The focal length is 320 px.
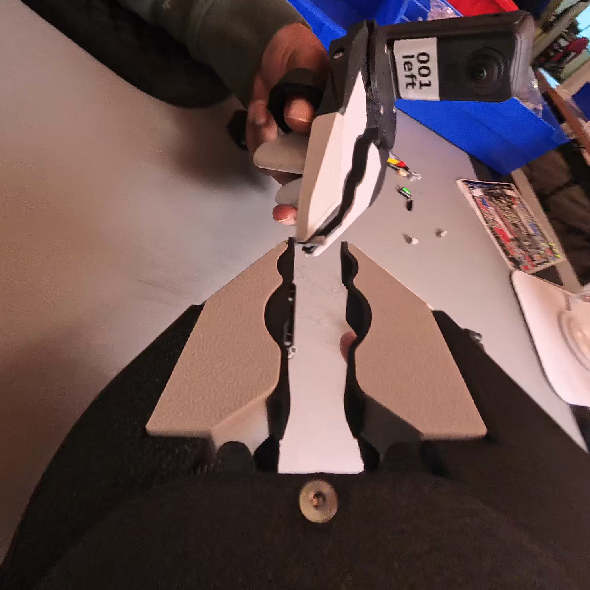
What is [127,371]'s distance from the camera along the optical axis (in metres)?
0.08

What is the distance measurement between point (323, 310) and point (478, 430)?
0.18 metres

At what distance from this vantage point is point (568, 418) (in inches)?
12.94

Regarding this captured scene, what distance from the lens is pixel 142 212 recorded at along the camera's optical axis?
21.1 centimetres

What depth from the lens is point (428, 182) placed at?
1.334 ft

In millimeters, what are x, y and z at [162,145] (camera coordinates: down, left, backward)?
(-111, 95, -239)

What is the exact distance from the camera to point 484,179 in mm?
500

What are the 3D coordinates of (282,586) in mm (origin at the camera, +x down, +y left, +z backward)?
(37, 1, -44)

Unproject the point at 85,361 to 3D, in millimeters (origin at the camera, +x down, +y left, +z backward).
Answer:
(31, 99, -168)

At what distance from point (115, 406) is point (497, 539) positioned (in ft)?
0.23

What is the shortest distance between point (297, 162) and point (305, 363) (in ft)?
0.42

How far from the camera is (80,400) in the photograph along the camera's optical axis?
16.1cm

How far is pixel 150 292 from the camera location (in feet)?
0.64

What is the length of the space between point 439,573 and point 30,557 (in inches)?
2.27

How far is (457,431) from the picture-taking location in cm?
6.3

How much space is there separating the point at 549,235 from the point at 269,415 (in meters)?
0.66

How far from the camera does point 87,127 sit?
0.22m

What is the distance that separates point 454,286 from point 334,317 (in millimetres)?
167
